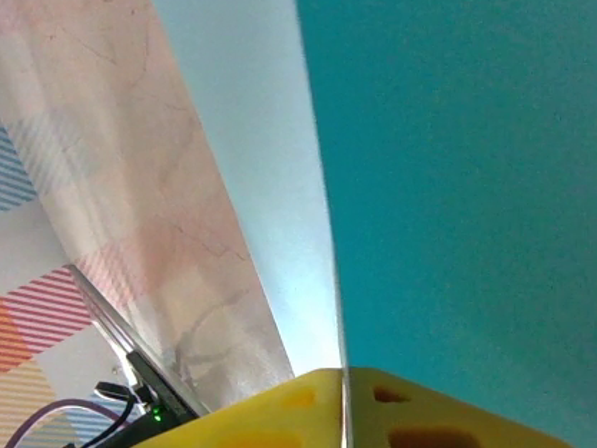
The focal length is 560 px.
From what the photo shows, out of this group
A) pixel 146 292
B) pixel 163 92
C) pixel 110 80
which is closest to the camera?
pixel 163 92

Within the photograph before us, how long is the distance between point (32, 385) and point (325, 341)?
0.649 meters

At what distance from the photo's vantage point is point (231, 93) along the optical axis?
5.28 inches

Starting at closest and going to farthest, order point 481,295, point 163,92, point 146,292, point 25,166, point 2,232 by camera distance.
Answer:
point 481,295, point 163,92, point 146,292, point 25,166, point 2,232

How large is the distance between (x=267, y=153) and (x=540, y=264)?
72 millimetres

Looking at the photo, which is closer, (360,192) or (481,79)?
(481,79)

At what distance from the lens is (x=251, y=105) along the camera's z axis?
0.421 feet

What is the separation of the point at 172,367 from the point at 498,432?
343 mm

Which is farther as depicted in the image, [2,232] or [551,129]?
[2,232]

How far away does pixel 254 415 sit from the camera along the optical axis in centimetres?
7.6

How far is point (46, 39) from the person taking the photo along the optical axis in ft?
0.868

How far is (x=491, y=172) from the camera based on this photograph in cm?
7.9

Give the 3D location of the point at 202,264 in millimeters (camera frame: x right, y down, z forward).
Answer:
(-37, 15, 223)

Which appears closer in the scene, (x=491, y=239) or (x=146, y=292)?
(x=491, y=239)

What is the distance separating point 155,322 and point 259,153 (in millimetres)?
256

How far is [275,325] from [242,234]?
0.114 ft

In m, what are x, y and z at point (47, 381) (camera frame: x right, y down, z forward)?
(-0.300, 0.188, 0.706)

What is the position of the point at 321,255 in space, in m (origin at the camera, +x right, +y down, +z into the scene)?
(0.006, 0.007, 0.134)

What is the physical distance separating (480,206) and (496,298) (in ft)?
0.055

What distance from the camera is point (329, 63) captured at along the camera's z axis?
3.82 inches

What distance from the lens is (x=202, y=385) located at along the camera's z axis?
332 millimetres

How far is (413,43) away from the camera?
0.079m

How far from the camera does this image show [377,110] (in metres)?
0.093
